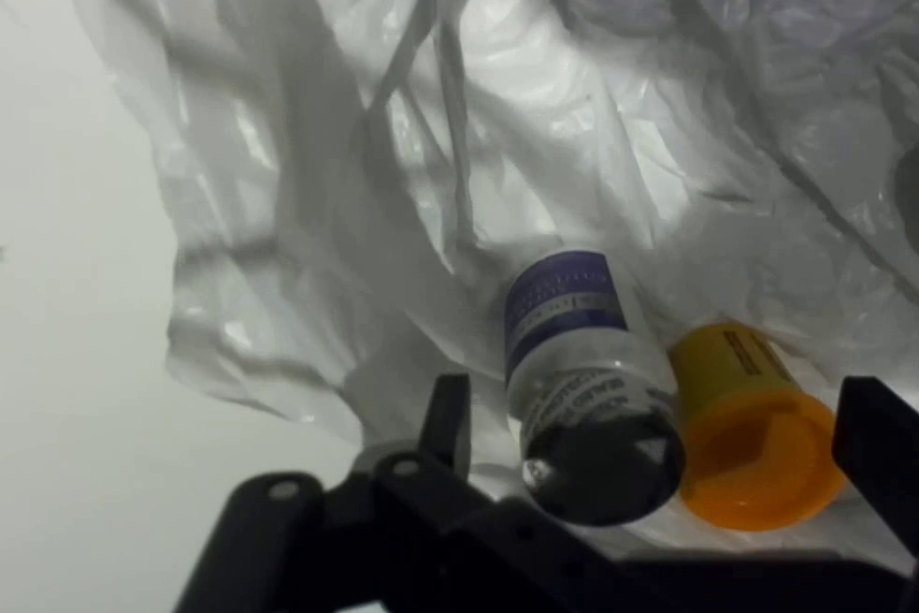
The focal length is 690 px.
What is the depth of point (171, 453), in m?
0.269
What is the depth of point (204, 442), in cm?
26.7
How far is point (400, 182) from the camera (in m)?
0.185
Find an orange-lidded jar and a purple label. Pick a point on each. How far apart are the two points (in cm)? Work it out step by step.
Orange-lidded jar: at (757, 461), depth: about 20.2 cm
Purple label: at (570, 312), depth: about 18.3 cm
Offset across the image: about 7.1 cm
Depth offset = 20.2 - 18.3 = 1.9 cm
Straight-line distance = sqrt(offset across the image^2 + depth offset^2) = sqrt(7.1^2 + 1.9^2) = 7.3 cm
